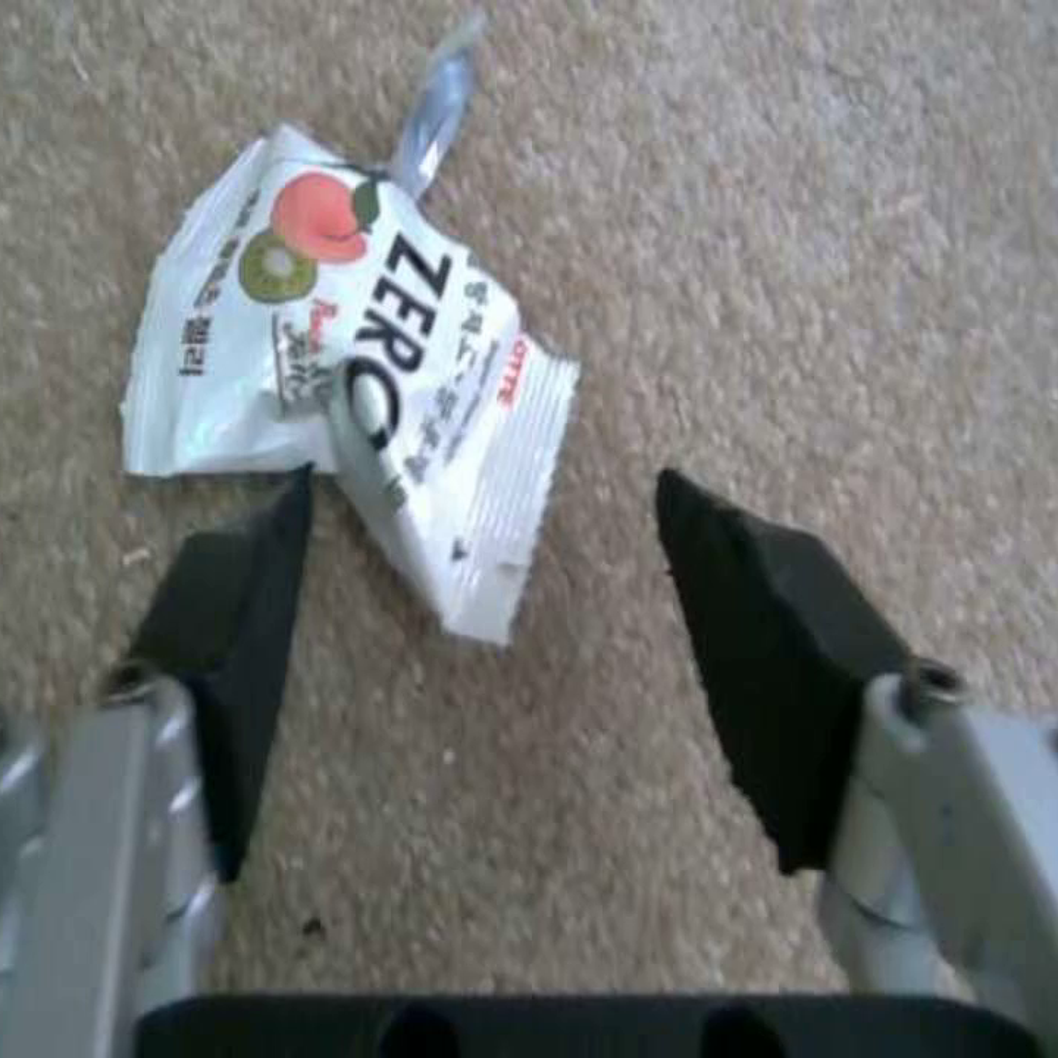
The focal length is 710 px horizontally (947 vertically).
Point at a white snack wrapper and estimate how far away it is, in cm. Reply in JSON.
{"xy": [321, 332], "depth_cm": 13.3}
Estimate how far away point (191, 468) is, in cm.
13.1
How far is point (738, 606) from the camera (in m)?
0.099
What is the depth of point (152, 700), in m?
0.077
